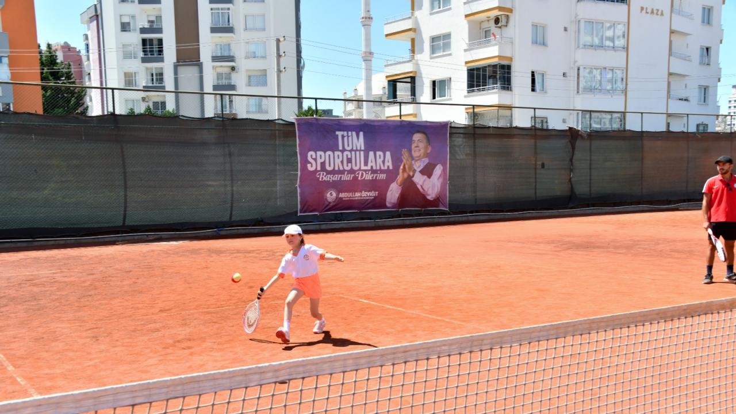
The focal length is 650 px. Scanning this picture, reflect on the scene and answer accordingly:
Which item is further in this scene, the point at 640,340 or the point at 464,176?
the point at 464,176

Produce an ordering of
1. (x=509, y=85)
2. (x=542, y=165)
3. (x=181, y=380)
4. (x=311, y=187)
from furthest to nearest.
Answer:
(x=509, y=85) → (x=542, y=165) → (x=311, y=187) → (x=181, y=380)

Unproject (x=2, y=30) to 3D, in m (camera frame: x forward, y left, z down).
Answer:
(39.78, 22.55, -10.86)

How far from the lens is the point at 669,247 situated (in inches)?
508

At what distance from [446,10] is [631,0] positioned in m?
12.4

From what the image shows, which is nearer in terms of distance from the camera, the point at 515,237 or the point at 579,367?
the point at 579,367

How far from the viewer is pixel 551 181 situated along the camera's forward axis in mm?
20547

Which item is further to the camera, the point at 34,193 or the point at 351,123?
the point at 351,123

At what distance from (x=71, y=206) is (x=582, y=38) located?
37.1 m

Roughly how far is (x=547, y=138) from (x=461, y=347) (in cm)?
1830

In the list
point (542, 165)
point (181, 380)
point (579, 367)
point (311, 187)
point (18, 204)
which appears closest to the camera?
point (181, 380)

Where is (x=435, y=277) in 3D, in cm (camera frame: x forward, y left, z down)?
(962, -101, 105)

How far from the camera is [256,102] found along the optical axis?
54.1 meters

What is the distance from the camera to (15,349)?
5.91 meters

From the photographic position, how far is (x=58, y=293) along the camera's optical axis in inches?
336

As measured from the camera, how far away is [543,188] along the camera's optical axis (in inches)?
803

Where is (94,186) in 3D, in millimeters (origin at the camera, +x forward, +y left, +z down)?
(13719, 5821, -446)

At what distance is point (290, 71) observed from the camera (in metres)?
59.2

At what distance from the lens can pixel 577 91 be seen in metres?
42.9

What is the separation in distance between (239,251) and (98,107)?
176ft

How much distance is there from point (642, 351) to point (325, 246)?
861 cm

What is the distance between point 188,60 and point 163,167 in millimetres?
46790

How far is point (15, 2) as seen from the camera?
132ft
